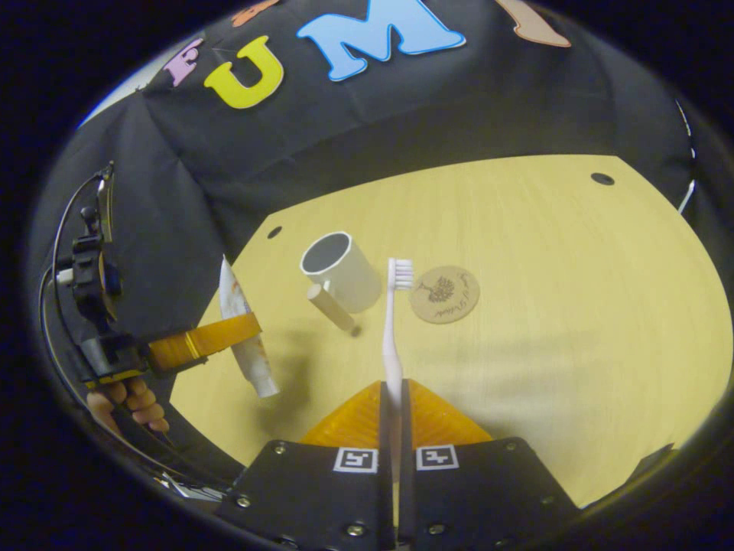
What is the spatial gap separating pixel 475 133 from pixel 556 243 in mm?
374

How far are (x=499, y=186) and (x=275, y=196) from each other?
2.416 feet

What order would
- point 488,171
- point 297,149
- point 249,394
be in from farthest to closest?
point 297,149
point 488,171
point 249,394

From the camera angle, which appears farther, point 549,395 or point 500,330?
point 500,330

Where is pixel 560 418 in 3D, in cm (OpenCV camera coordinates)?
(17.6, 15.3, 13.6)

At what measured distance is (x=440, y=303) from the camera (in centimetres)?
28.9

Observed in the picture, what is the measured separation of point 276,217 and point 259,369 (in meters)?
0.694

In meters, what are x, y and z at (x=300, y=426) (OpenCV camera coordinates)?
(-0.092, 0.215, 0.249)

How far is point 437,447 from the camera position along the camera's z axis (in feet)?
0.216

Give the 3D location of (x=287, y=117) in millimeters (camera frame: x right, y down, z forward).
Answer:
(-246, -519, 548)

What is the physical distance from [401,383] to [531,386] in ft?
0.503

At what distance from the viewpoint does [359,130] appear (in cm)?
54.4

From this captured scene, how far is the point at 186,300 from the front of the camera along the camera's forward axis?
0.848 m

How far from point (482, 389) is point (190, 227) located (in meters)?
1.097

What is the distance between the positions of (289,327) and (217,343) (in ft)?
0.658

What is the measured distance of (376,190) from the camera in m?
0.613

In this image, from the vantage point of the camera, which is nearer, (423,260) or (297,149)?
(423,260)

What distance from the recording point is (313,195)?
30.67 inches

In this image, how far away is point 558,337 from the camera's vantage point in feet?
0.637

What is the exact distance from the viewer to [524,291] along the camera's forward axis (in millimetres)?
251

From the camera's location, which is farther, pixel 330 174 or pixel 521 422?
pixel 330 174

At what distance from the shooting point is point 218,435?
278 millimetres

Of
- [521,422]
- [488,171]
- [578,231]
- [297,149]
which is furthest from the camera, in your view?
[297,149]
